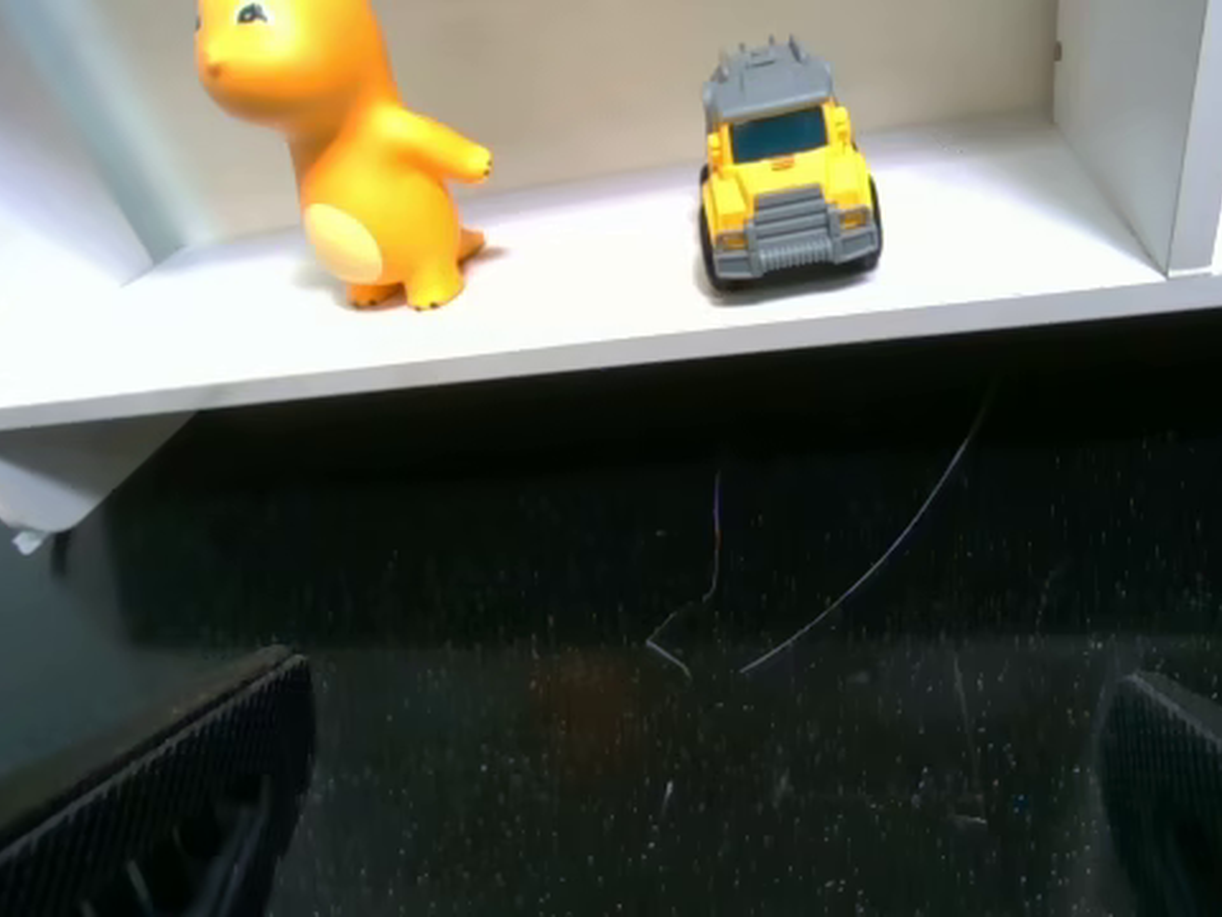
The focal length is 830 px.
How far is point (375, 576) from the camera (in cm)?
36.6
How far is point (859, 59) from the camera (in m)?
0.41
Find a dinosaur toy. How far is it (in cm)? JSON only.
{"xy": [294, 72], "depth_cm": 29.2}
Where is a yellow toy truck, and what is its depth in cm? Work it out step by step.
Position in the image: (787, 187)
Edge pixels: (703, 170), (857, 149)
Size in the image = sqrt((857 - 703)^2 + (170 - 149)^2) = 155 px
True size: about 5.3 cm
Depth = focal length * true size / size in the image = 830 * 5.3 / 155 = 28.4 cm
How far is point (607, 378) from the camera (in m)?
0.46
